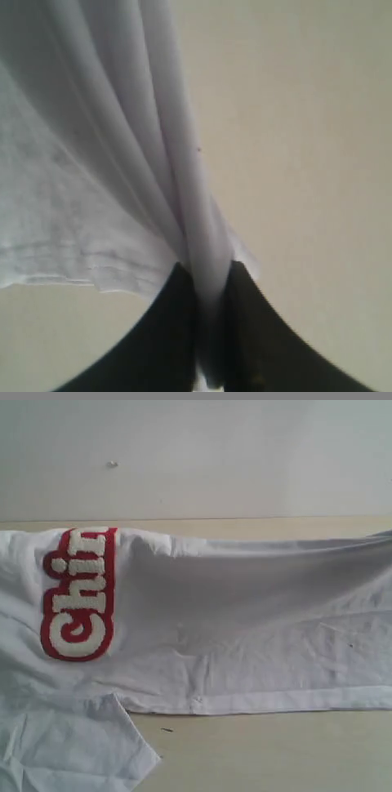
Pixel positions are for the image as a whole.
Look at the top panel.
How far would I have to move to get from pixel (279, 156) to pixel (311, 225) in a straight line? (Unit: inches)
roughly 3.0 in
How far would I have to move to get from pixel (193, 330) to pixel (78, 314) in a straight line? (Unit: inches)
roughly 9.5 in
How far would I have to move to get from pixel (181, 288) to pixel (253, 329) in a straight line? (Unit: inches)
roughly 0.9 in
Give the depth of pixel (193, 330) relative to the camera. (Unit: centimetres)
Somewhere near 8.1 cm.
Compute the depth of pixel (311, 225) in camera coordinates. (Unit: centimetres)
37.4 cm.
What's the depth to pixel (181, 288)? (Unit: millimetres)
Maybe 98 mm.
